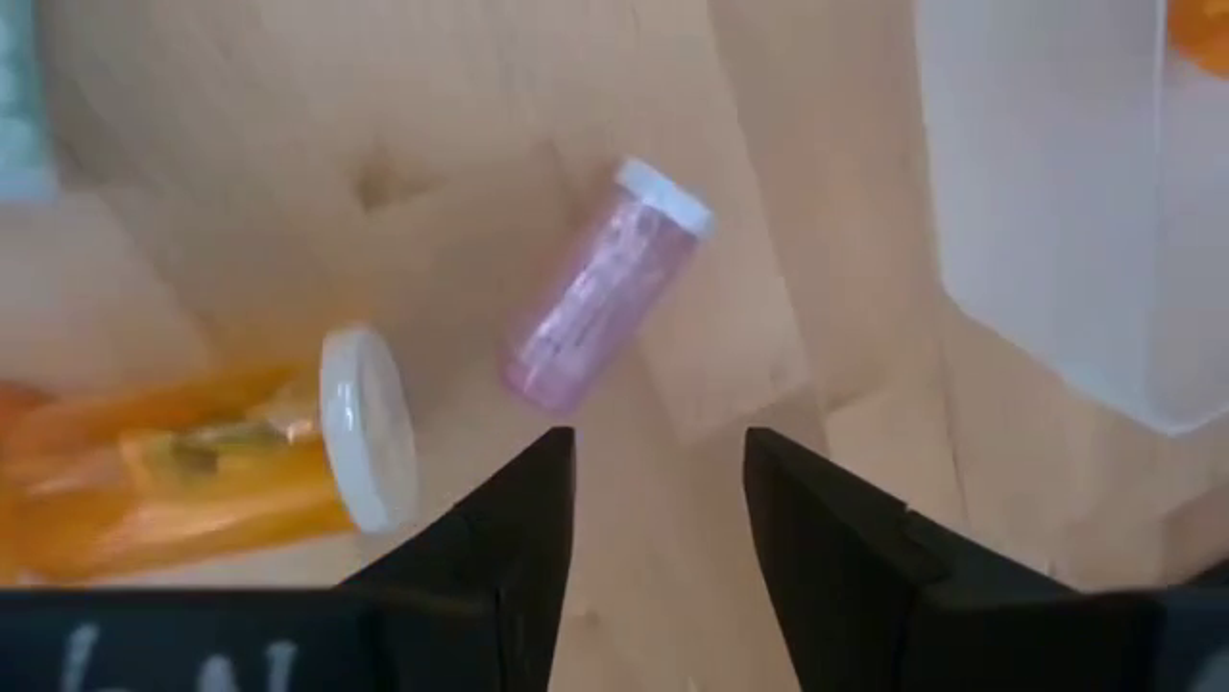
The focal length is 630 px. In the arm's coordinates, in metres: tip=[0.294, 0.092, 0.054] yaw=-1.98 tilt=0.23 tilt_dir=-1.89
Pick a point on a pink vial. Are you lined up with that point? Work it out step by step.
Pink vial: pixel (600, 289)
Going straight down, the gripper lands at: (600, 334)
Error right in the picture ≈ -0.003 m
Error up in the picture ≈ 0.017 m
Picture right, in the arm's axes = (cos(yaw), sin(yaw)) = (cos(-1.98), sin(-1.98)) = (-0.398, -0.917)
Picture up, in the arm's axes = (-sin(yaw), cos(yaw)) = (0.917, -0.398)
Move = error right × picture right + error up × picture up = -0.003 × (-0.398, -0.917) + 0.017 × (0.917, -0.398) = (0.017, -0.004) m
Target = tip + move = (0.294, 0.092) + (0.017, -0.004) = (0.311, 0.088) m
Distance to move = √(0.017² + (-0.004)²) = 0.017 m
Lined up (within 0.02 m)? 0.017 < 0.02, so yes
